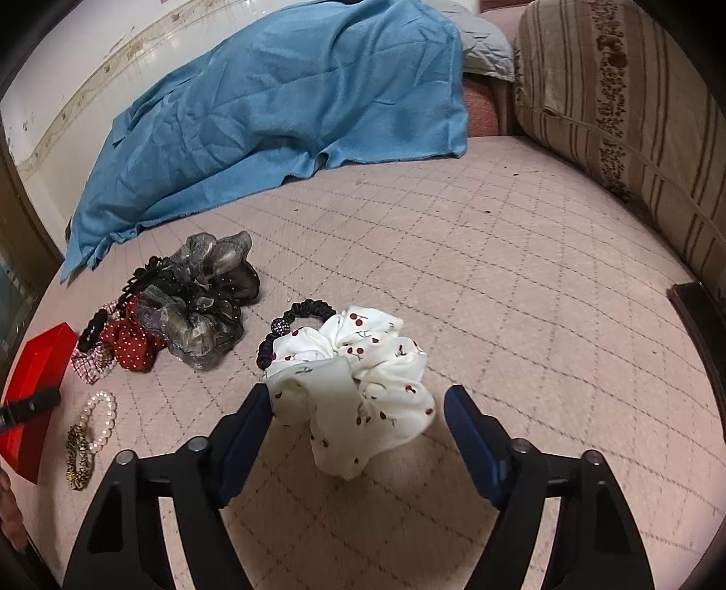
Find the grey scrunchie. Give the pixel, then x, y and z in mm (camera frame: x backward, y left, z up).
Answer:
[200, 308], at (-177, 113, 3)

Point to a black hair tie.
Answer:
[295, 326]

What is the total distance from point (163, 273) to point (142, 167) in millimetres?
423

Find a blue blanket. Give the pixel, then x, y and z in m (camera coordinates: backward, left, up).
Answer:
[272, 114], at (-0.347, 0.138, 0.319)

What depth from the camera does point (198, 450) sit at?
6.5cm

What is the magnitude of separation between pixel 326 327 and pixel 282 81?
42.6cm

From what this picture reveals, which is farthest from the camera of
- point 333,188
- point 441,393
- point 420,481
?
point 333,188

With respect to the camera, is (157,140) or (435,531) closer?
(435,531)

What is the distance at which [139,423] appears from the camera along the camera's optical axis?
0.515 ft

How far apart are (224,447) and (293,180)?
15.65 inches

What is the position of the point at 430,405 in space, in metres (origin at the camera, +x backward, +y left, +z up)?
(-0.124, -0.034, -0.043)

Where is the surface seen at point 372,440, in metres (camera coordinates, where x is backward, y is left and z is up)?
(-0.119, -0.007, -0.059)

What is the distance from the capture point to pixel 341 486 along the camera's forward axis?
118 millimetres

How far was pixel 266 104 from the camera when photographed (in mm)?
336

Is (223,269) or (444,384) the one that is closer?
(444,384)

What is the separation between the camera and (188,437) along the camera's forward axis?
14.8 centimetres

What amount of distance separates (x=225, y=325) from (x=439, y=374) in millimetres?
149

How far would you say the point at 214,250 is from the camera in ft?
0.60

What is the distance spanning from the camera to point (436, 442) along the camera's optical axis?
124 mm

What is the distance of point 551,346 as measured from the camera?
5.47 inches

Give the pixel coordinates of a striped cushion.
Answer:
(626,114)

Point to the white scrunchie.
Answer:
(358, 376)
